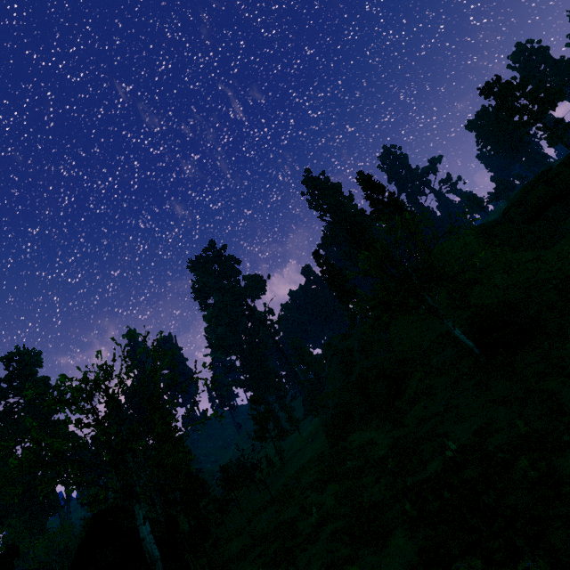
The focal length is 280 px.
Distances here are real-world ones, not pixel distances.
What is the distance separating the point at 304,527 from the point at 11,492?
250 ft

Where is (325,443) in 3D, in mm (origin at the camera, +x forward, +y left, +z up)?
(35344, -5025, -19715)

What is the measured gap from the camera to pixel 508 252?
2698 cm

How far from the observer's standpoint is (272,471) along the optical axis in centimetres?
5597

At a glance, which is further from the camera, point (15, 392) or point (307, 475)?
point (15, 392)

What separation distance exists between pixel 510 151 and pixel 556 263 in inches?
2880

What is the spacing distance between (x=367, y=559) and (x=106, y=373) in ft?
67.8

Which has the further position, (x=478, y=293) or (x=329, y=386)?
(x=329, y=386)

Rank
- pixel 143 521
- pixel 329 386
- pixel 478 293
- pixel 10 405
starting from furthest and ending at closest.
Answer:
pixel 10 405, pixel 329 386, pixel 478 293, pixel 143 521

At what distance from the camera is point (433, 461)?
11.5 m

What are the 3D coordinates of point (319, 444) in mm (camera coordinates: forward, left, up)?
(37531, -4515, -21053)

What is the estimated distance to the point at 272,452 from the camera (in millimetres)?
69875

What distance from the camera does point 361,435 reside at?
2653 centimetres

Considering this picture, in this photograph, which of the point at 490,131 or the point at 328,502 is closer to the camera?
the point at 328,502

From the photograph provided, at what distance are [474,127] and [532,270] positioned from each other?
254ft

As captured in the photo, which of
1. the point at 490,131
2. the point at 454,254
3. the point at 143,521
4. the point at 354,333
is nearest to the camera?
the point at 143,521

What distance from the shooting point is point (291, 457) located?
144 ft

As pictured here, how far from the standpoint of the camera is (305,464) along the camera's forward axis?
32.7 metres

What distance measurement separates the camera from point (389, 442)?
1802 centimetres

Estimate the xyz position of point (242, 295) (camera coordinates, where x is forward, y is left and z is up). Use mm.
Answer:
(78688, 11680, -2828)

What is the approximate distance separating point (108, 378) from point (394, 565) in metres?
20.1

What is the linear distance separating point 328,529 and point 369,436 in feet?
43.7

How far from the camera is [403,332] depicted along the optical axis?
35031 millimetres
